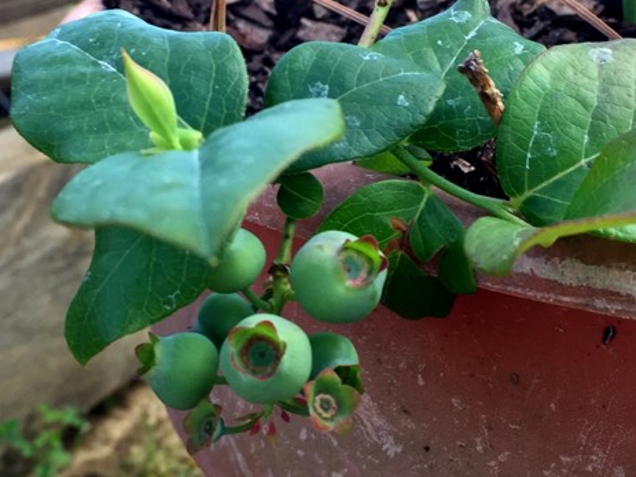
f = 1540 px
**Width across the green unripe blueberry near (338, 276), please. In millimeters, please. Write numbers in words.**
Twelve millimetres

